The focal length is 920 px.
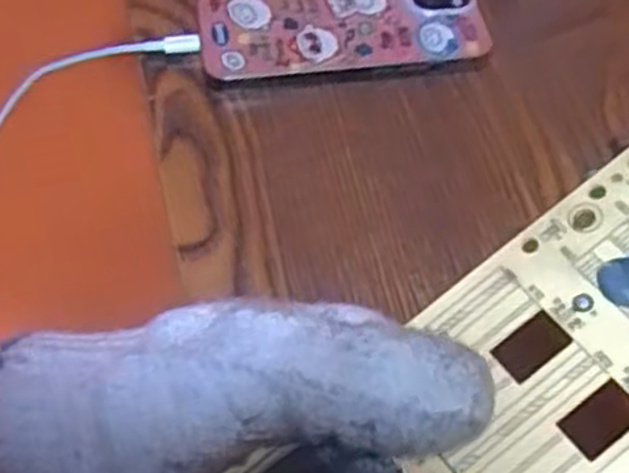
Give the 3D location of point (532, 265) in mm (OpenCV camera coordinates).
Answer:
(53, 7, 221)

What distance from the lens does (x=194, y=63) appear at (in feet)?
1.547

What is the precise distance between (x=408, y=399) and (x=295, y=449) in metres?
0.039

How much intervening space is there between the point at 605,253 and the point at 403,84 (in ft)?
0.802

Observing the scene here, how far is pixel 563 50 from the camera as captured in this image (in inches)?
18.21

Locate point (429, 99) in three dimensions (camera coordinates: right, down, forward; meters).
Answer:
(0.055, -0.066, 0.441)

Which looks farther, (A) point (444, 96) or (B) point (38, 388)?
(A) point (444, 96)

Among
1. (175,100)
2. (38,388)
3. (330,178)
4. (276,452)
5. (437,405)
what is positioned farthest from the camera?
(175,100)

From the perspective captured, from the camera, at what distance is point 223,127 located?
447mm

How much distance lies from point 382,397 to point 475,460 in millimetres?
26

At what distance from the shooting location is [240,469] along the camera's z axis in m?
0.222

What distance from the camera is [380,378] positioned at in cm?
19.8

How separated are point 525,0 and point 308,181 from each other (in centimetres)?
17.6

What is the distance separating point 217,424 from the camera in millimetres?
212

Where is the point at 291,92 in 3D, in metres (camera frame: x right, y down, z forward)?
(-0.011, -0.070, 0.450)

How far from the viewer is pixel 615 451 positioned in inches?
7.63

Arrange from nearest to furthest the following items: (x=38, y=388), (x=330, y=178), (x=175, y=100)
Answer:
(x=38, y=388), (x=330, y=178), (x=175, y=100)

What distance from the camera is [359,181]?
0.409m

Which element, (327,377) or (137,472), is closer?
(327,377)

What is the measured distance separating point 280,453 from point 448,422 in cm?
4.8

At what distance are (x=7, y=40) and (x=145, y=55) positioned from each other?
389mm

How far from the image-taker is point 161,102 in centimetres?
45.3

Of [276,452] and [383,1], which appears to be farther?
[383,1]
